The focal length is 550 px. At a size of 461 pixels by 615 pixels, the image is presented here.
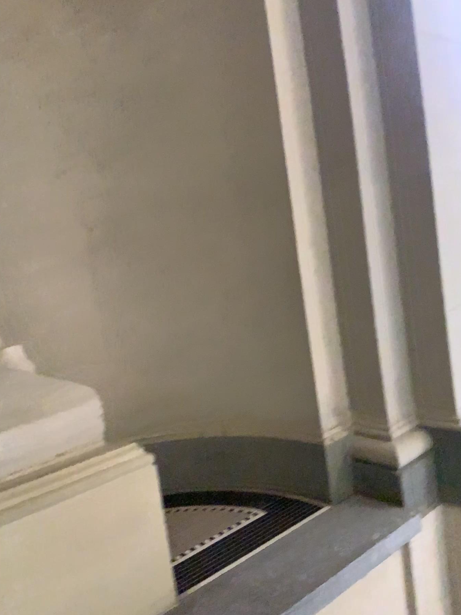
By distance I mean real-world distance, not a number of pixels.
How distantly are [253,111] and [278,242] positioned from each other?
509 millimetres

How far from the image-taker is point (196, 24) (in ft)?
7.16

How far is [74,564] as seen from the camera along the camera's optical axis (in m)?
1.43

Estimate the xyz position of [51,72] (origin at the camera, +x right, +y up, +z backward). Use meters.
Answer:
(-0.75, 0.98, -2.30)

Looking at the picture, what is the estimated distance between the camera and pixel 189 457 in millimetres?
2418

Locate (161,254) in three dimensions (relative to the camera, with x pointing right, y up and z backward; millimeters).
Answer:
(-300, 228, -2372)

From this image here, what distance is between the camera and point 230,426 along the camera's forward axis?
2369 millimetres

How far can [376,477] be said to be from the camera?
2.11 metres

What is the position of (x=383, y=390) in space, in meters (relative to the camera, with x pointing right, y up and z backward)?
(0.59, -0.32, -2.10)

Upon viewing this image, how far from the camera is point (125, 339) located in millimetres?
2422

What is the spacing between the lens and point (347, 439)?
2.18 metres

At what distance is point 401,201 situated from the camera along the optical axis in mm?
2096

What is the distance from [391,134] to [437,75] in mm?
289

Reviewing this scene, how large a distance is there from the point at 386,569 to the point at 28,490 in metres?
1.34

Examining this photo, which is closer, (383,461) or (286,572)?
(286,572)

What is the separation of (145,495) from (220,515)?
678 mm

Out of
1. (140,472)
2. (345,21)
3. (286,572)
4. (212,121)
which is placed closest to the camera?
(140,472)

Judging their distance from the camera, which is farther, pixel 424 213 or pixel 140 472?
pixel 424 213

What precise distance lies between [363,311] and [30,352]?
54.7 inches

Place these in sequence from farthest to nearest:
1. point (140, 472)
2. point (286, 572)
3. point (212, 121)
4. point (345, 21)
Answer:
point (212, 121)
point (345, 21)
point (286, 572)
point (140, 472)

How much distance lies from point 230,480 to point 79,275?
1101 mm

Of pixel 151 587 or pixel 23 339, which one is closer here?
pixel 151 587

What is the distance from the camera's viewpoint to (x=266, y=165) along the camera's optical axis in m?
2.11
